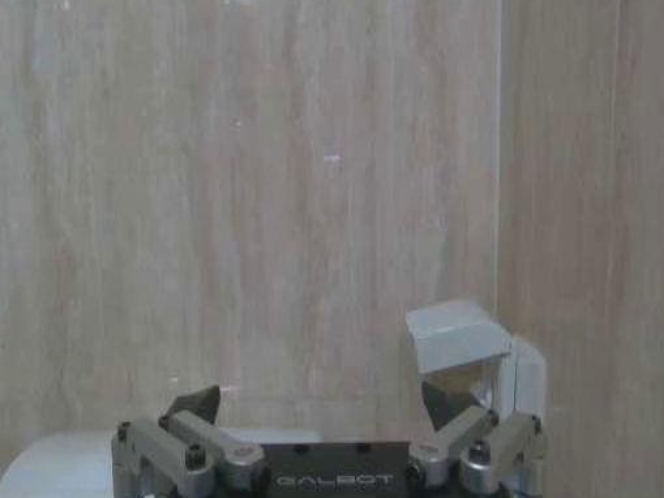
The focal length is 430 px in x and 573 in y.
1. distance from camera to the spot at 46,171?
approximately 63.4 cm
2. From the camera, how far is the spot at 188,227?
approximately 64.3 cm
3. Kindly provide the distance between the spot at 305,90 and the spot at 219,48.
approximately 13.5 cm
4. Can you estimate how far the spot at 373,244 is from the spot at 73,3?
approximately 52.4 cm
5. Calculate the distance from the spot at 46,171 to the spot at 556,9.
approximately 71.4 cm
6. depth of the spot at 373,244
approximately 65.0 cm
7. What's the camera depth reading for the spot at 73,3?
approximately 62.0 cm
